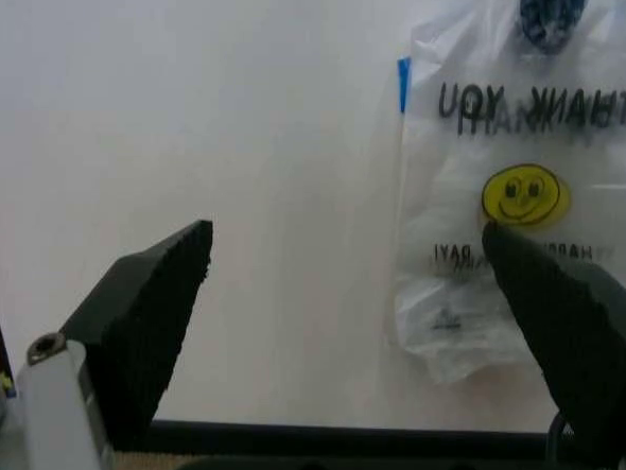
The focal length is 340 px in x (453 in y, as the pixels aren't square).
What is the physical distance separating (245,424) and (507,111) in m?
0.533

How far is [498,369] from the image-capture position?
21.52 inches

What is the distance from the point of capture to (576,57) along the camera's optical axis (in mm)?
398

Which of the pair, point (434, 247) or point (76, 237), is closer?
point (434, 247)

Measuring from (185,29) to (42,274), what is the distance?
37.1 cm

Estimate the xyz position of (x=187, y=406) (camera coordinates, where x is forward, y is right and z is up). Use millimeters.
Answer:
(591, -214, -220)

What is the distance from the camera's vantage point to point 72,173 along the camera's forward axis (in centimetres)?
50.2

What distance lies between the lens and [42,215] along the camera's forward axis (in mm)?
520

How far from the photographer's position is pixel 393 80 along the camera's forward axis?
450 millimetres

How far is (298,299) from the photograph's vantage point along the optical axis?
53.2 centimetres

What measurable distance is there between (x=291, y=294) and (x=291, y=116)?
0.200m

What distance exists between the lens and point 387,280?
0.516 meters

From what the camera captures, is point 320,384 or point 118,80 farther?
point 320,384

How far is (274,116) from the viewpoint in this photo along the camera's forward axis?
0.468 m

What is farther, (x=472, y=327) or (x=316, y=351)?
(x=316, y=351)

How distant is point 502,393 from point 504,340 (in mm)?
142

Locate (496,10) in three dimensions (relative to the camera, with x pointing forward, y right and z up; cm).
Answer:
(38.9, 21.1, 19.5)

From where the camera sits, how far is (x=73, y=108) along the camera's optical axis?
47.9 centimetres

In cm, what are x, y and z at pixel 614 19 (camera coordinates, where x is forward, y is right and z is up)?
(39.2, 35.2, 18.9)

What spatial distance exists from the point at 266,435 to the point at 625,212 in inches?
22.76

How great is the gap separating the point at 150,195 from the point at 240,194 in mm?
134
